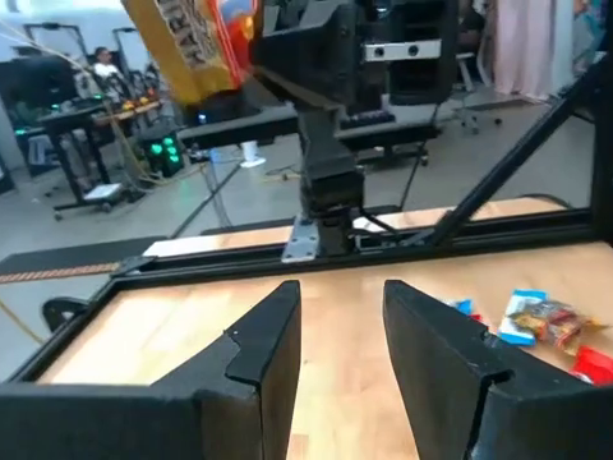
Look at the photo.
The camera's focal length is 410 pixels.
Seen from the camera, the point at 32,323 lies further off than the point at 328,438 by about 81.4 inches.
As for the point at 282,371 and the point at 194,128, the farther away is the point at 194,128.
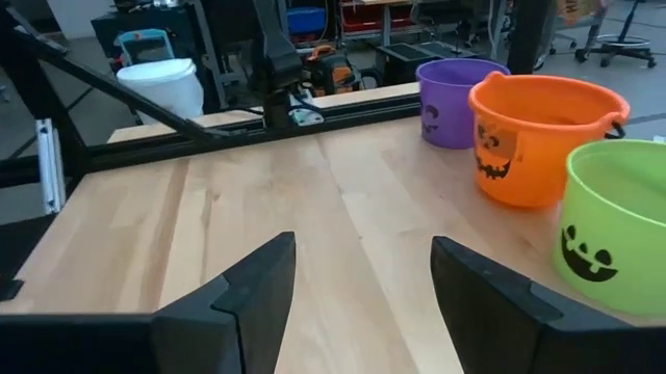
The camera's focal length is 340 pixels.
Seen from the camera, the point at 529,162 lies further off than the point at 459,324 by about 11.6 inches.
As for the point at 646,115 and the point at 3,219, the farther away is the point at 646,115.
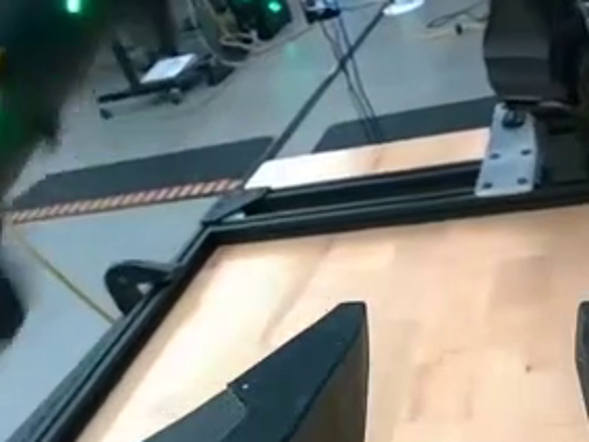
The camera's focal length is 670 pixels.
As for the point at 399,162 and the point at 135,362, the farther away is the point at 399,162.
